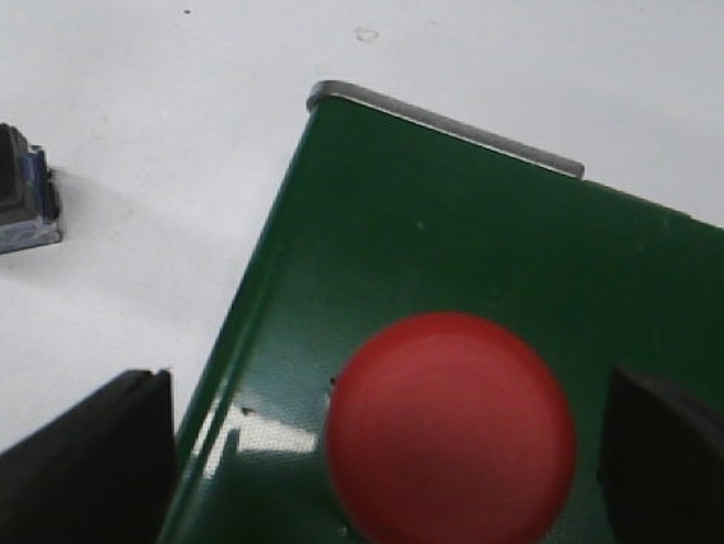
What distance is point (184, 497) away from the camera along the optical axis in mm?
179

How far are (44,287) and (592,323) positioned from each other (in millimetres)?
183

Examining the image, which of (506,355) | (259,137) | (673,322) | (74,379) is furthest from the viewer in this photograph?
(259,137)

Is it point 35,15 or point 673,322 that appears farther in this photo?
point 35,15

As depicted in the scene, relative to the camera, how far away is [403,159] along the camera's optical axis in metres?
0.204

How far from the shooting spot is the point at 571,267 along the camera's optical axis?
0.650ft

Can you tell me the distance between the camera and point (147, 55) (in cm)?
28.8

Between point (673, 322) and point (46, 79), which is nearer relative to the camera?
point (673, 322)

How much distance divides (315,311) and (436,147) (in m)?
0.057

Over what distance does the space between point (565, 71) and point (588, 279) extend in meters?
0.131

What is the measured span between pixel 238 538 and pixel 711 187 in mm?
219

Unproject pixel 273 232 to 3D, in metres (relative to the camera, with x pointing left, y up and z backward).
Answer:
(0.024, 0.011, -0.201)

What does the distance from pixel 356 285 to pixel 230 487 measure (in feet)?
0.189

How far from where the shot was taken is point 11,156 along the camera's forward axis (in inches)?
9.11

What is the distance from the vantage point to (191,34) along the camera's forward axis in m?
0.292

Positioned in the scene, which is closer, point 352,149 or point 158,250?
point 352,149

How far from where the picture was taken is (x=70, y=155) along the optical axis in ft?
0.904

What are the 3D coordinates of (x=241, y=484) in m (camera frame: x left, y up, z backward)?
(0.028, -0.050, -0.180)

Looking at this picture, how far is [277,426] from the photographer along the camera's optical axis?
184 millimetres

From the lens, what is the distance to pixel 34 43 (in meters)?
0.287

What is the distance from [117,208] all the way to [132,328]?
45mm

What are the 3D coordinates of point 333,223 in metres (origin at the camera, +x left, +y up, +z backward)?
(0.007, 0.013, -0.198)

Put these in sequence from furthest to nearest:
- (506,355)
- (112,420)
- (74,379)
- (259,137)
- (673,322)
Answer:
(259,137), (74,379), (673,322), (506,355), (112,420)
